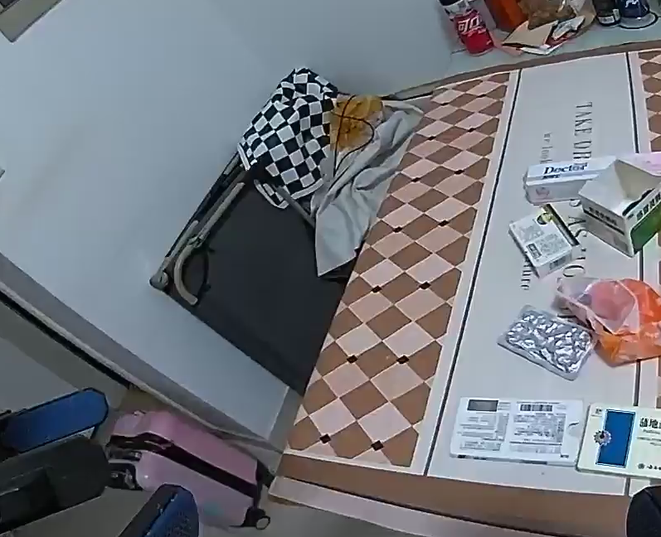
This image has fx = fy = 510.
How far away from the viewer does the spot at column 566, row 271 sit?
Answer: 0.622 metres
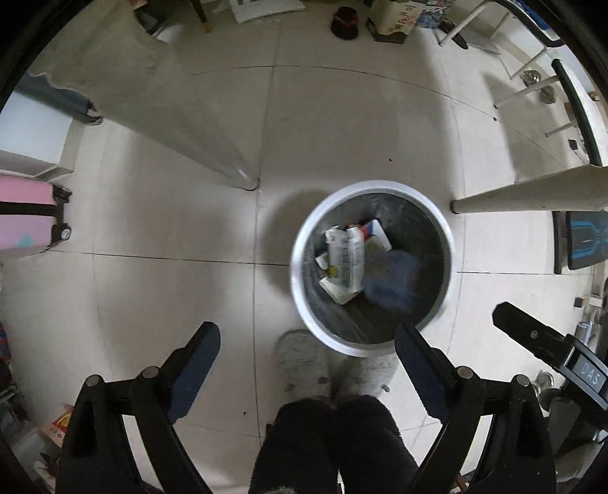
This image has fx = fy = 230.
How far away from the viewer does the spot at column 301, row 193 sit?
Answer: 0.627 metres
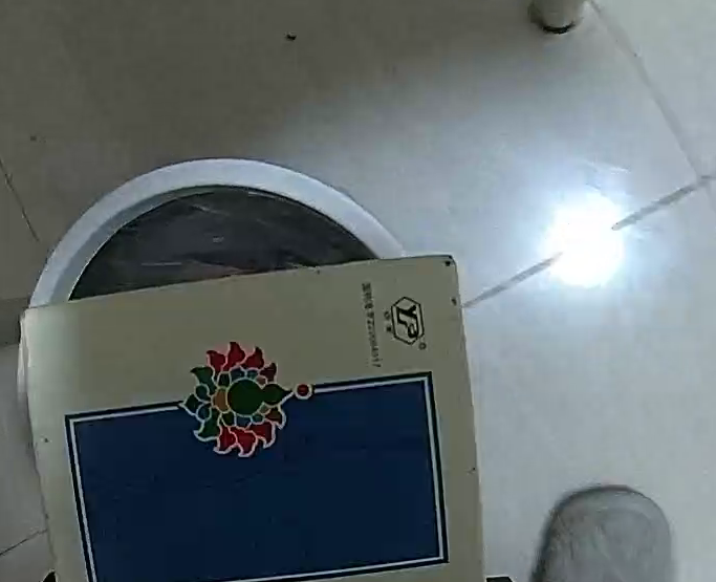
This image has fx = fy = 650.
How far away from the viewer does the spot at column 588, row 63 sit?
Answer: 0.527 metres
